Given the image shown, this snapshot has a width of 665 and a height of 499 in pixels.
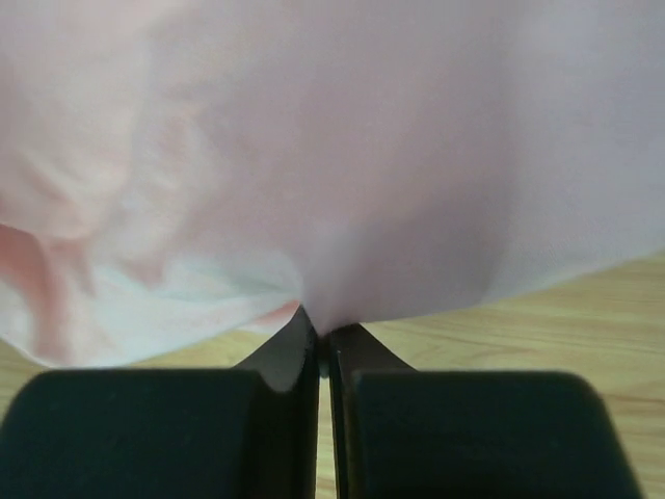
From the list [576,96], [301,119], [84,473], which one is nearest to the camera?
[84,473]

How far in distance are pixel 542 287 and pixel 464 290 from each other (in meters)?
0.032

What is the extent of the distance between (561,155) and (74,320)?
0.873ft

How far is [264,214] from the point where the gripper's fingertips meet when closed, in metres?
0.056

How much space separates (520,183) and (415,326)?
0.270 ft

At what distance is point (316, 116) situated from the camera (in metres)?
0.163

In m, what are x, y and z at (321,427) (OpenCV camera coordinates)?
(-0.004, 0.109, 0.242)

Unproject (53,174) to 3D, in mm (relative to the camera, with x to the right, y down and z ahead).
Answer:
(-142, -38, 205)

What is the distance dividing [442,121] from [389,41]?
0.114ft

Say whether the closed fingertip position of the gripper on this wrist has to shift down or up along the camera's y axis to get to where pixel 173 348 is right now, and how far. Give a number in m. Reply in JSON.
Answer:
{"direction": "down", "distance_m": 0.038}

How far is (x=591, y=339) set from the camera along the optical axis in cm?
17.4

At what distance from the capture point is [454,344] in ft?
0.635

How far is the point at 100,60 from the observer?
176 mm

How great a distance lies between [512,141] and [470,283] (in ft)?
0.200

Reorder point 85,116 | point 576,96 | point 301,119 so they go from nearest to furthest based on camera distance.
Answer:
point 576,96
point 301,119
point 85,116

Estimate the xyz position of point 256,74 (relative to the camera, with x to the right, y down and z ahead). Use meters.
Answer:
(-0.029, -0.070, 0.161)

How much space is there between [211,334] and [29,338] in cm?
12.4

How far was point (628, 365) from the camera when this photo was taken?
0.174 meters

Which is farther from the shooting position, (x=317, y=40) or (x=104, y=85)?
(x=104, y=85)

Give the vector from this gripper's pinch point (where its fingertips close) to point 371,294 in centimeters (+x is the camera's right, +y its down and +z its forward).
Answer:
(2.0, 0.1, 3.1)

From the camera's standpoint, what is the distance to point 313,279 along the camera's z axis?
18.4 centimetres

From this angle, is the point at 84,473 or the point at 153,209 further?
the point at 153,209

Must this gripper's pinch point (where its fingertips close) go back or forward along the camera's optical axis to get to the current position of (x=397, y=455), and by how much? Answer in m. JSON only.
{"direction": "back", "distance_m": 0.118}

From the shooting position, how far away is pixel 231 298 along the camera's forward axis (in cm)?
20.1

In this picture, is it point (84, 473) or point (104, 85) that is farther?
point (104, 85)

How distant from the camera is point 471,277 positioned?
17.3cm

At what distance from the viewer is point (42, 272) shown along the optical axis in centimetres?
23.0
